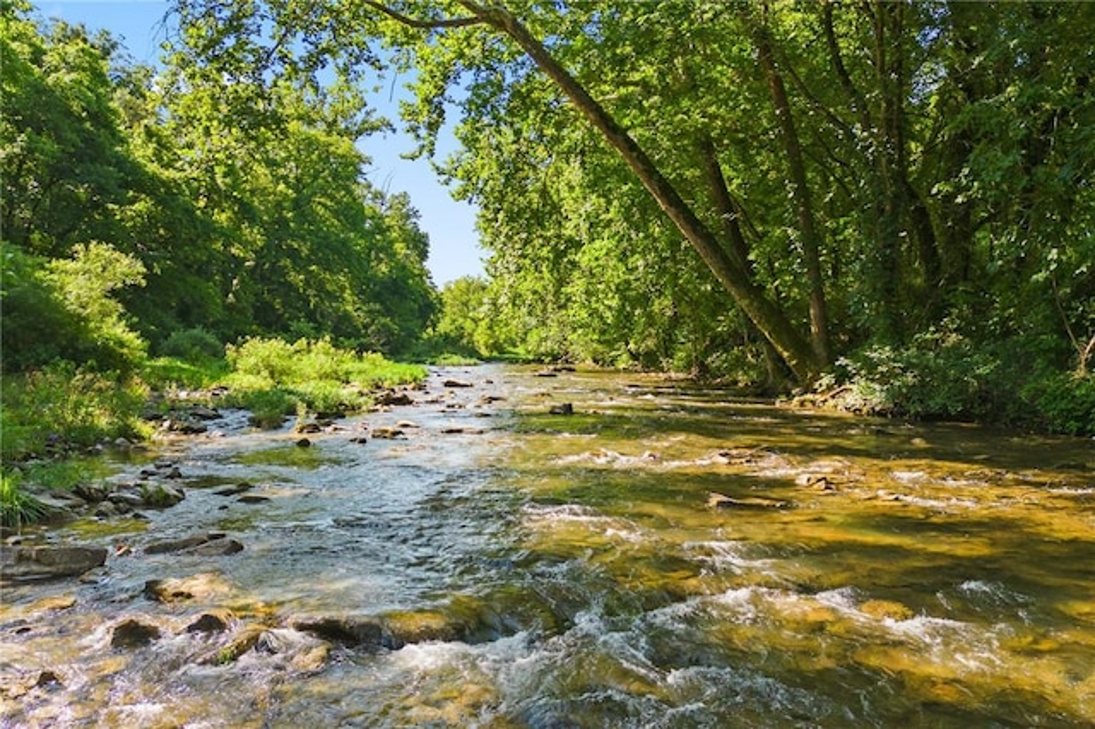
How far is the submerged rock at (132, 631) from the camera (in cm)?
450.8
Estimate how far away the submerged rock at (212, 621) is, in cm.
468.4
